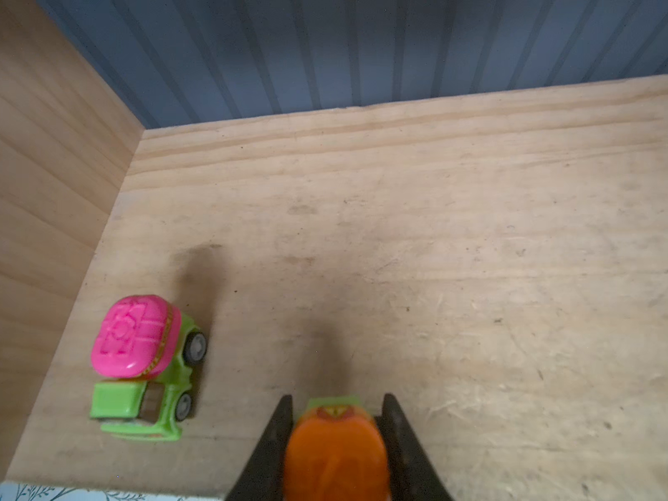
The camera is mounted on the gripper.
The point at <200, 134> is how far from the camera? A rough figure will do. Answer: about 8 in
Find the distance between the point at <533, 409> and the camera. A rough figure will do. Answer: about 4 in
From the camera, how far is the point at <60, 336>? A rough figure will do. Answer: about 6 in
